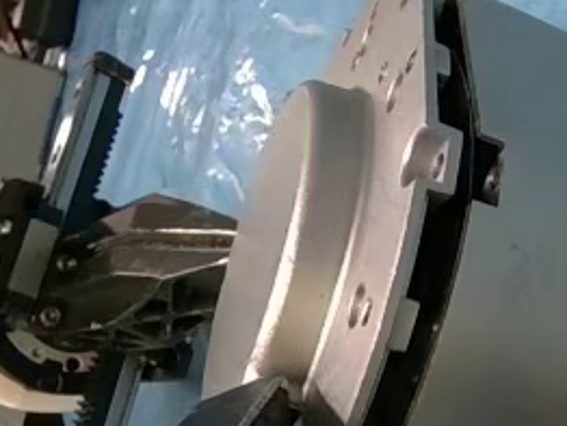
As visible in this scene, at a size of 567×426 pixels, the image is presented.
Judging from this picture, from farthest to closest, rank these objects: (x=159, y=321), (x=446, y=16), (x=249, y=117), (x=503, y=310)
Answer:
(x=249, y=117)
(x=159, y=321)
(x=446, y=16)
(x=503, y=310)

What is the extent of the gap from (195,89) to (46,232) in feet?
0.452

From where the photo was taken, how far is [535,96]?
102 millimetres

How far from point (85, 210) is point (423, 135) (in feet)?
0.541

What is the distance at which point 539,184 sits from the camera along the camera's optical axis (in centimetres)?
9.4

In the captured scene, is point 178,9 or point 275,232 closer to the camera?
point 275,232

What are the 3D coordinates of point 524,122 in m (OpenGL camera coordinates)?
(0.028, 0.010, -0.099)

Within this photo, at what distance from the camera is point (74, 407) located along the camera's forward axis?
9.78 inches

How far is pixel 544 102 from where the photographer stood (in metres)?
0.102

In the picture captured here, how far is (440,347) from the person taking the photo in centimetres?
8.7

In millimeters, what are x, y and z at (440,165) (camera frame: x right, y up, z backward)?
(17, 5, -94)

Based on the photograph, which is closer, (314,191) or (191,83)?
(314,191)

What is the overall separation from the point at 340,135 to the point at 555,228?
0.031 meters

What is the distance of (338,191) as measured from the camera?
0.106 metres

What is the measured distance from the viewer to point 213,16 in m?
0.356

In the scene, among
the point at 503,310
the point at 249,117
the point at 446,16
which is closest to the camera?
the point at 503,310

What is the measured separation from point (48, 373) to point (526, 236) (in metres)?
0.180

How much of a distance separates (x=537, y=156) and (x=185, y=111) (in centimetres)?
27.8

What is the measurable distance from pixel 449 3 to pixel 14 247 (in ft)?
0.479

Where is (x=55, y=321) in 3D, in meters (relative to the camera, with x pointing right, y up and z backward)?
(-0.059, -0.028, -0.225)

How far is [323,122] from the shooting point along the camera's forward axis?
11.1cm

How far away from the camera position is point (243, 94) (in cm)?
29.6

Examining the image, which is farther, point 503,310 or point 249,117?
point 249,117
